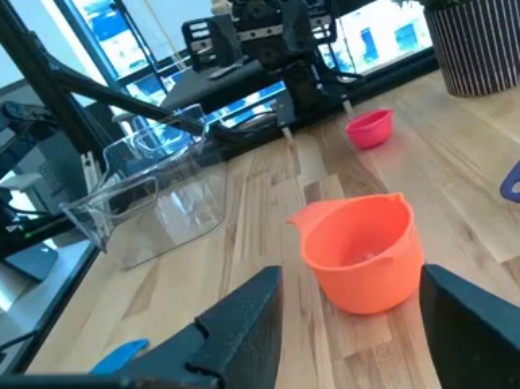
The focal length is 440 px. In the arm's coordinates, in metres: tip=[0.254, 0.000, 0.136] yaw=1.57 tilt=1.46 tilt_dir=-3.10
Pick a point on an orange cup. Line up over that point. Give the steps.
Orange cup: at (341, 256)
Going straight down, the gripper lands: below the image
Error right in the image ~ -0.040 m
Error up in the image ~ 0.209 m
Image right, in the arm's axes = (cos(yaw), sin(yaw)) = (cos(1.57), sin(1.57)) = (0.001, 1.000)
Image up, in the arm's axes = (-sin(yaw), cos(yaw)) = (-1.000, 0.001)
Move = error right * image right + error up * image up = -0.040 * (0.001, 1.000) + 0.209 * (-1.000, 0.001) = (-0.209, -0.040) m
Target = tip + move = (0.254, 0.000) + (-0.209, -0.040) = (0.045, -0.040) m
Length of the move = sqrt((-0.209)**2 + (-0.040)**2) = 0.213 m
Lined up before moving (within 0.02 m)? 0.213 >= 0.02, so no
